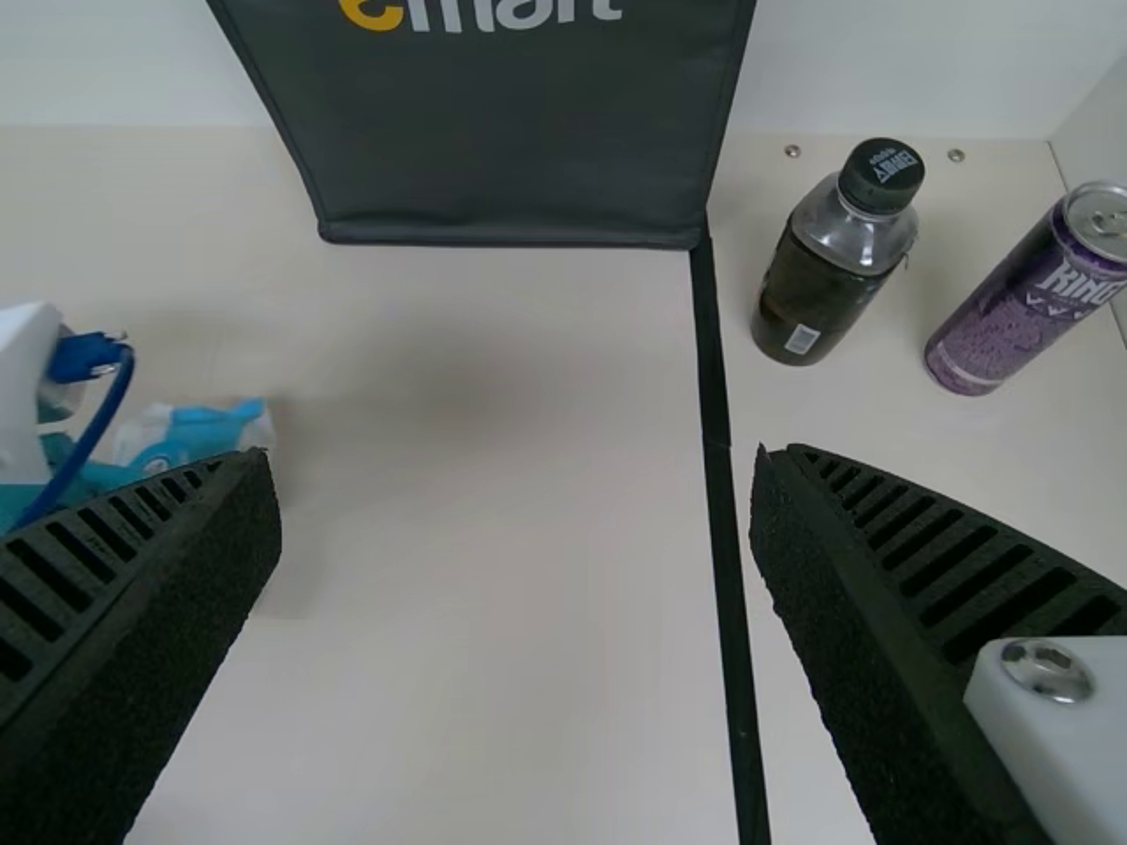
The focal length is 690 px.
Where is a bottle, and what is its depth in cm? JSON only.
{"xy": [847, 236], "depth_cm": 38.5}
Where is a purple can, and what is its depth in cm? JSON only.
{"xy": [1066, 268], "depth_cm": 37.1}
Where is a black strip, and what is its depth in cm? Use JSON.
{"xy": [749, 784], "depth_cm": 38.6}
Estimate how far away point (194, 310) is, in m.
0.51
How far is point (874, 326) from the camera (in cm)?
51.7
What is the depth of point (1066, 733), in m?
0.06
